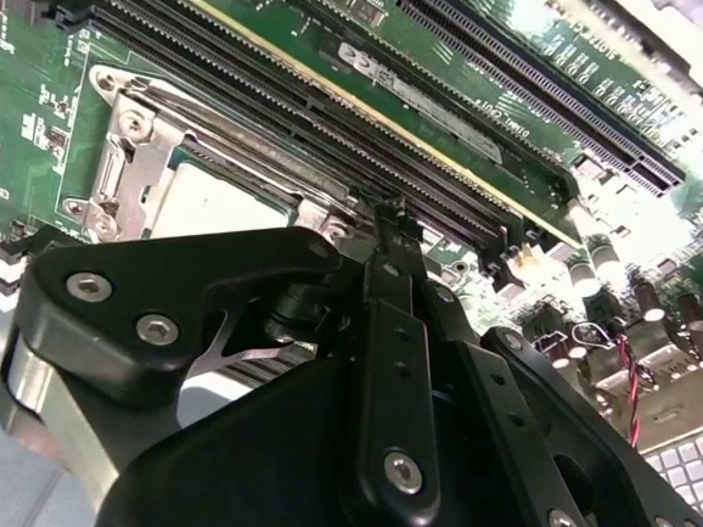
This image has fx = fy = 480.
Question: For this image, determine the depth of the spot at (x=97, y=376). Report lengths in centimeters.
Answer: 7 cm

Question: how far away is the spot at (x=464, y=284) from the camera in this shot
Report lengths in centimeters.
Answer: 17 cm

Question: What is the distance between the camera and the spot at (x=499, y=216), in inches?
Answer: 6 in

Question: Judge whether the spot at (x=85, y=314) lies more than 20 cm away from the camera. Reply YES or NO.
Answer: NO

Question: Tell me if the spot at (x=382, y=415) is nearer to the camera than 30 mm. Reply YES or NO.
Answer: NO

